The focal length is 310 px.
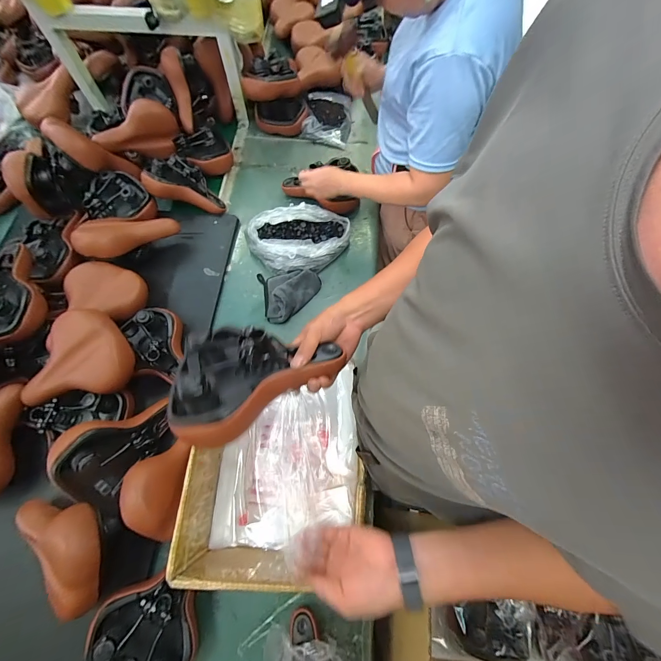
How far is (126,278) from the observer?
2.709ft

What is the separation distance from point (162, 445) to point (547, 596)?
2.323 ft

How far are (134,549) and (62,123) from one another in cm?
114.7

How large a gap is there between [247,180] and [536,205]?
1.066 m

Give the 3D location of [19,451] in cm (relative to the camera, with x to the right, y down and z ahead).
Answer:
(-70.0, 27.3, 70.0)

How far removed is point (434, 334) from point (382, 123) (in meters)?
0.746

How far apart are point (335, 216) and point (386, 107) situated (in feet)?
0.971

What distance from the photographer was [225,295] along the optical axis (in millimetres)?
884

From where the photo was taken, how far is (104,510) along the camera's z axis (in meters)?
0.608

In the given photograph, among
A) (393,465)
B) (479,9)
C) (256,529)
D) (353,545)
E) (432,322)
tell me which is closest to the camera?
(432,322)

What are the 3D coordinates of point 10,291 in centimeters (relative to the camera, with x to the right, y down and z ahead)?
(-74.6, -9.2, 72.4)

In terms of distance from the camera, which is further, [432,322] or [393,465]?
[393,465]

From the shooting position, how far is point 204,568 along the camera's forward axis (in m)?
0.514

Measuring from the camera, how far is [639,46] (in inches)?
6.23

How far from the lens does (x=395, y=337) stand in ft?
1.170

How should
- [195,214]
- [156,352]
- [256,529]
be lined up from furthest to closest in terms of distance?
[195,214] > [156,352] > [256,529]

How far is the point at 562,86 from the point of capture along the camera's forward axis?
0.192 meters

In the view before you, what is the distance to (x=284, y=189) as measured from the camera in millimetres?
1015

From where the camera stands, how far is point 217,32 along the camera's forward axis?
92.4 cm

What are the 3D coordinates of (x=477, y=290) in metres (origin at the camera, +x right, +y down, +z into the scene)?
(0.108, -0.030, 0.229)

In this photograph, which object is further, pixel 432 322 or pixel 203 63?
pixel 203 63

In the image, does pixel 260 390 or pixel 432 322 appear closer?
pixel 432 322

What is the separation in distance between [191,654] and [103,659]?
142 millimetres
